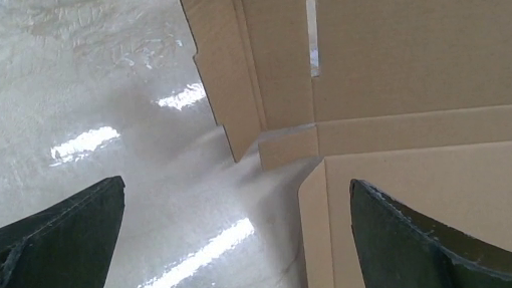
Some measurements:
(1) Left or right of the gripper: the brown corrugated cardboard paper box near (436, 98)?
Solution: right
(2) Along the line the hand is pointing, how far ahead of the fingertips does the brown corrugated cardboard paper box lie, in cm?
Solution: ~8.0 centimeters
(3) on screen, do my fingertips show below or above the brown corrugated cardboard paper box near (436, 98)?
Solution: below
